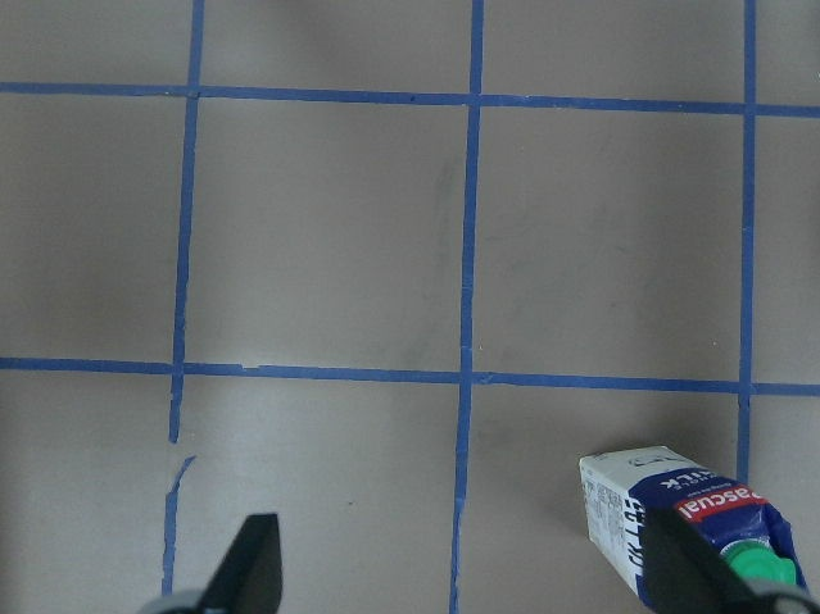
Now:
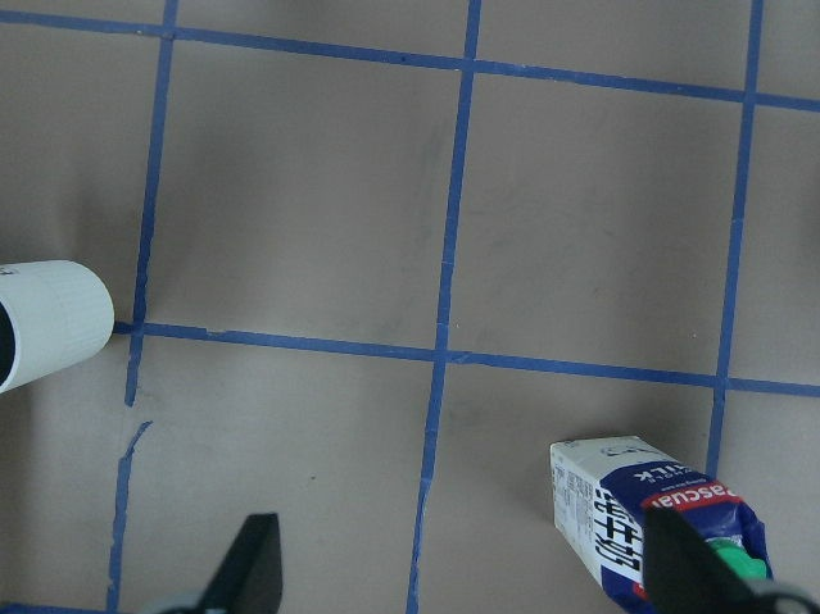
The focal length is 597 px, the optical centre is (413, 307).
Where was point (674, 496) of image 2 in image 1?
[700, 501]
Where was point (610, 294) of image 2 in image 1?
[627, 308]
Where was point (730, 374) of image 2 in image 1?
[753, 379]
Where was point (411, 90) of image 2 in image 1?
[421, 127]
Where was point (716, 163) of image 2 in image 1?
[722, 174]
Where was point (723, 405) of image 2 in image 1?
[748, 410]
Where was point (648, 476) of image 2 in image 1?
[675, 483]
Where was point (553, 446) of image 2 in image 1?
[582, 460]
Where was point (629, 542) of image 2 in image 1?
hidden
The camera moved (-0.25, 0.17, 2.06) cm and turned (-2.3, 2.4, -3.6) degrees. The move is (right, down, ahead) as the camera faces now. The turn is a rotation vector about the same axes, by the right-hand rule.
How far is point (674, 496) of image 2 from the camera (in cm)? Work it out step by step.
In image 1: (700, 501)
Lens distortion: small
Corrected for the turn = (700, 501) rotated by (2.3, -2.4, 3.6) degrees = (655, 488)
Disparity in x = 655 − 674 = -19 px
Pixels from centre = 655 − 413 = 242 px
Depth = (focal length × move right − pixels from centre × move ahead) ÷ disparity = (597 × (-0.25) − 242 × 2.06) ÷ (-19) = (-149.25 − 498.52) ÷ (-19) = -647.77 ÷ (-19) = 34.1 cm
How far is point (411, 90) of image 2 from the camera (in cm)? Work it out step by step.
In image 1: (421, 127)
Lens distortion: small
Corrected for the turn = (421, 127) rotated by (2.3, -2.4, 3.6) degrees = (408, 101)
Disparity in y = 101 − 90 = 11 px
Pixels from centre = 101 − 307 = -206 px
Depth = (focal length × move down − pixels from centre × move ahead) ÷ disparity = (597 × 0.17 − (-206) × 2.06) ÷ 11 = (101.49 − (-424.36)) ÷ 11 = 525.85 ÷ 11 = 47.8 cm
